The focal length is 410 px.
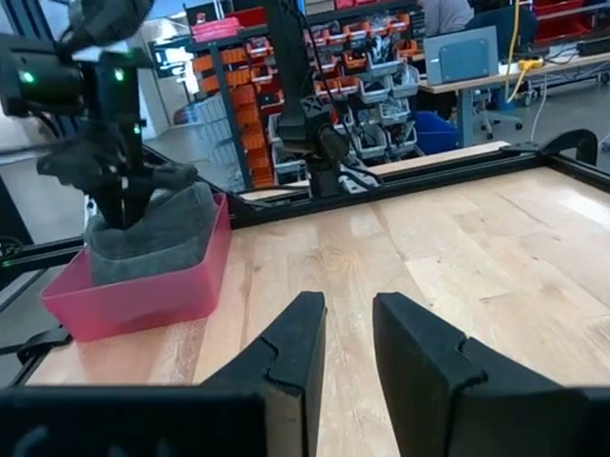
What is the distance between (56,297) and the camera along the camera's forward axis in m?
0.437

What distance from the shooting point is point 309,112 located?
614 millimetres

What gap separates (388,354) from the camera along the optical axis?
3.51 inches

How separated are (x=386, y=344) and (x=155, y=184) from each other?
41.3 cm

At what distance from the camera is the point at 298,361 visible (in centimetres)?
6.6

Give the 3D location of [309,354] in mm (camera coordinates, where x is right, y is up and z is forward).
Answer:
(1, -21, 68)

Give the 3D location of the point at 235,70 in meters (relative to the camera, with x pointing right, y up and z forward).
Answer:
(-0.424, 0.968, 2.514)

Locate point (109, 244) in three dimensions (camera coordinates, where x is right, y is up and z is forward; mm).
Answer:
(-237, -19, 497)

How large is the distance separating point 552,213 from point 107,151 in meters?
0.541

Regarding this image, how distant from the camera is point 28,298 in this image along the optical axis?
264.2 centimetres

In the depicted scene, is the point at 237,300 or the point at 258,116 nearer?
the point at 237,300

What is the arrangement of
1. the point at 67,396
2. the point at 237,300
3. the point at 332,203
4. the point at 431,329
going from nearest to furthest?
the point at 67,396
the point at 431,329
the point at 237,300
the point at 332,203

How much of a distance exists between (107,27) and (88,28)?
0.78 inches

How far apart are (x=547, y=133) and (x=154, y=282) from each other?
340.9 cm

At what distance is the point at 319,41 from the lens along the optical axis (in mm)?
2063

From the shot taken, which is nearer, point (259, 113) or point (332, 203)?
point (332, 203)

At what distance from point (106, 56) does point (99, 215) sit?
188mm

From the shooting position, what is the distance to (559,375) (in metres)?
0.300

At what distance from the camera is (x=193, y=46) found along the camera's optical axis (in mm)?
2501

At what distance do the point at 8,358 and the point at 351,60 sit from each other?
90.19 inches

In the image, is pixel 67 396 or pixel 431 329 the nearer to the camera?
pixel 67 396

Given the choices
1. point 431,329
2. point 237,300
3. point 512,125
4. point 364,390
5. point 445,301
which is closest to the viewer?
point 431,329

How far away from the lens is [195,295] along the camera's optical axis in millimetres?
453
